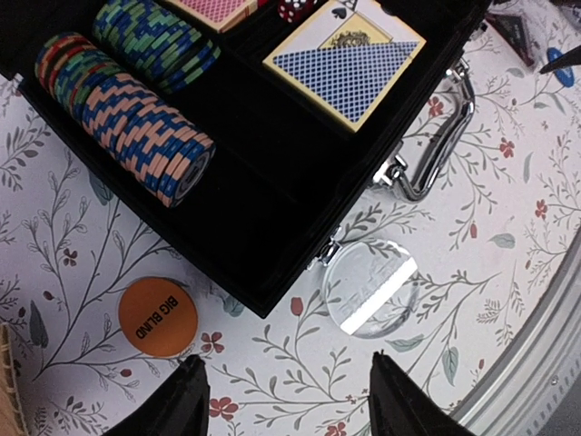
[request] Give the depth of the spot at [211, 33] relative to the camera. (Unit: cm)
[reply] 15.4 cm
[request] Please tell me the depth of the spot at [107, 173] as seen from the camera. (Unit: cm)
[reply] 13.5 cm
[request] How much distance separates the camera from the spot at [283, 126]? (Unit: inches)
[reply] 6.3 in
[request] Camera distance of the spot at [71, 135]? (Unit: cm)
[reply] 13.4 cm
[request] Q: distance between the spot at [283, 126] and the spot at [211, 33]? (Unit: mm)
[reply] 71 mm
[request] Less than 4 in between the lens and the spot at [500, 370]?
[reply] no
